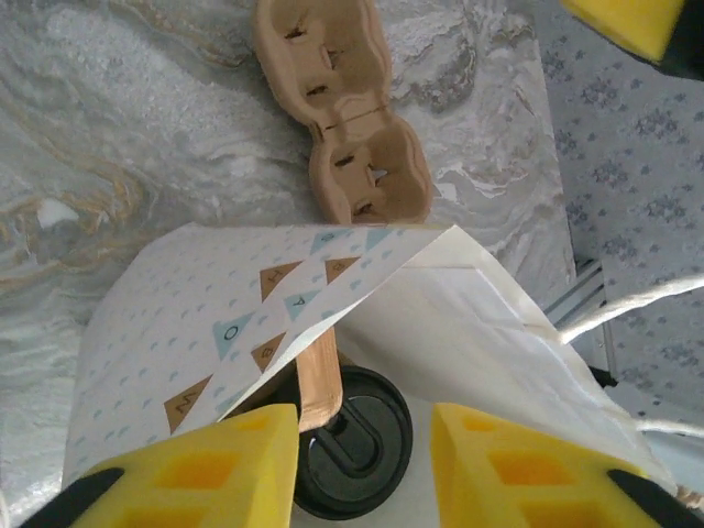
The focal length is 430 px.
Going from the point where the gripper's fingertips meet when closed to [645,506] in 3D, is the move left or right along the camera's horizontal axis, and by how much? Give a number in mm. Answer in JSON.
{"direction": "right", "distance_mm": 35}

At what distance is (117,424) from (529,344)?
14.4 cm

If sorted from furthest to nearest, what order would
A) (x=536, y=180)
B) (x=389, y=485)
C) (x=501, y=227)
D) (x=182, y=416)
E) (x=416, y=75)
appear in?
(x=536, y=180) → (x=501, y=227) → (x=416, y=75) → (x=389, y=485) → (x=182, y=416)

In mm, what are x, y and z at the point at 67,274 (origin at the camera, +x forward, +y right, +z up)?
(284, -193, -6)

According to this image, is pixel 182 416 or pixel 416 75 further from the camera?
pixel 416 75

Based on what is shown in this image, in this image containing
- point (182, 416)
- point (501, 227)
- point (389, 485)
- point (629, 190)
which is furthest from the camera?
point (629, 190)

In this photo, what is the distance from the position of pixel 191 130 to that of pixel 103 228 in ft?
0.314

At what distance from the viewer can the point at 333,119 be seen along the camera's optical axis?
332 mm

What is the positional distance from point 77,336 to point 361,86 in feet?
0.931

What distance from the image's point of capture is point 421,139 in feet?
1.496

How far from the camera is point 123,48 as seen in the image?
0.295 meters

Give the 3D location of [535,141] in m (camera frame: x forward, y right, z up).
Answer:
(0.572, 0.237, 0.164)

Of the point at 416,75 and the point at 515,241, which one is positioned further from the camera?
the point at 515,241

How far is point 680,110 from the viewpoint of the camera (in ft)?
1.765

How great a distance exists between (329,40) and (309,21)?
0.076ft

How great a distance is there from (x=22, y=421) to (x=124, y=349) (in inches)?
6.75

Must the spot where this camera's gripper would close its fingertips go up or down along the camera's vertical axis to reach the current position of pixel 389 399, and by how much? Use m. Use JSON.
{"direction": "down", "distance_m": 0.049}

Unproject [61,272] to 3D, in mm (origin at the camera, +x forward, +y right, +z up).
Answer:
(281, -195, -5)

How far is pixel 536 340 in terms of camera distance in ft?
0.515

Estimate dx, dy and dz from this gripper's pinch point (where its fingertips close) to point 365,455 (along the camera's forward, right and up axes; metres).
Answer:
(0.162, 0.004, -0.078)

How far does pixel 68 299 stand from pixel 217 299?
0.646ft

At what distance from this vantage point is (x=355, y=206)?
0.387 metres

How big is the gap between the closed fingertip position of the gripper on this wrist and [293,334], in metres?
0.028

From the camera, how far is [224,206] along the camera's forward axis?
1.121 ft

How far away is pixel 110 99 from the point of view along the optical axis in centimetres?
29.2

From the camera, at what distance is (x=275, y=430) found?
77 mm

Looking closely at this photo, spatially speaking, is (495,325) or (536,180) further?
(536,180)
